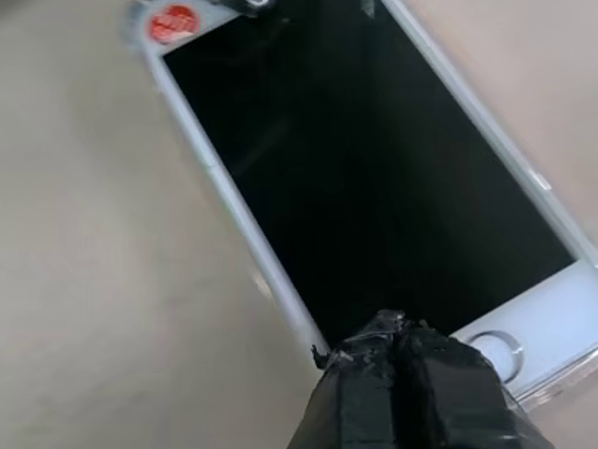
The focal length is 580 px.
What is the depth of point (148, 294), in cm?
11.9
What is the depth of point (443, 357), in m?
0.079
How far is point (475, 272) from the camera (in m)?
0.107
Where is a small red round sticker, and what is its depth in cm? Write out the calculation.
Position in the image: (175, 24)
Opposite edges: (149, 32), (195, 14)
Size in the image = √((195 − 149)² + (32 − 14)²) = 49 px
True size ≈ 1.1 cm
Distance = focal length × true size ÷ size in the image = 580 × 1.1 ÷ 49 = 13.0 cm
